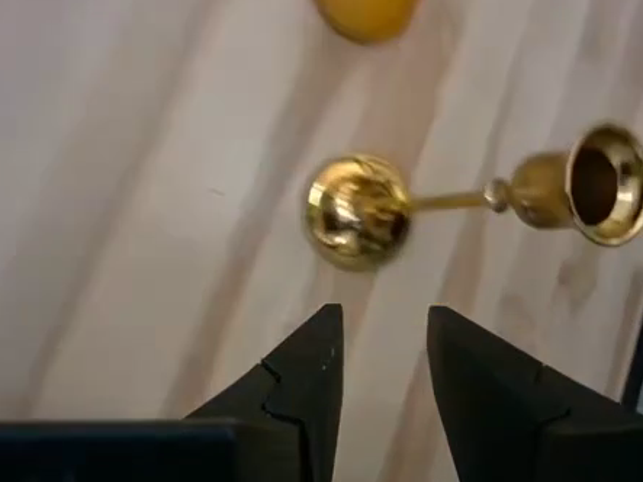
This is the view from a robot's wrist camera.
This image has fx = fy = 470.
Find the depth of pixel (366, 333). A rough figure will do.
0.26 m
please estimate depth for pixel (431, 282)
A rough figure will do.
0.28 m
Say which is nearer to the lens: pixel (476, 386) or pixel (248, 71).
pixel (476, 386)
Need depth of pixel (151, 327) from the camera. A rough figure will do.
0.22 m
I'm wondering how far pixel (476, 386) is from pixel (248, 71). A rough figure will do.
0.20 m
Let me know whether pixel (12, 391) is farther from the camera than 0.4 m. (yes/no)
no
